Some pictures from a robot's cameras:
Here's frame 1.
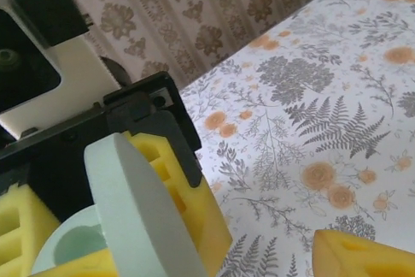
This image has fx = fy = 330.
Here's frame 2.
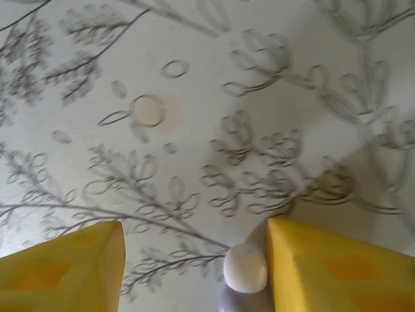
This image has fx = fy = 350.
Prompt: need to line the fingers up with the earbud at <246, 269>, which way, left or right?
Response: Right.

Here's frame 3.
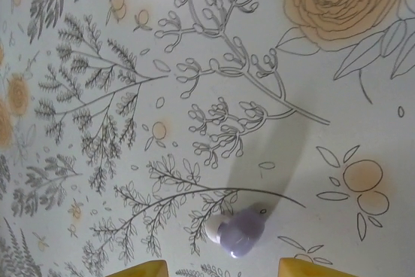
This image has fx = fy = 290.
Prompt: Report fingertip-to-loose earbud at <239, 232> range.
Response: 2.4 centimetres.

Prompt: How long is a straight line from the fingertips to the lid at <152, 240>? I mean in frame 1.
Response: 3.6 centimetres.

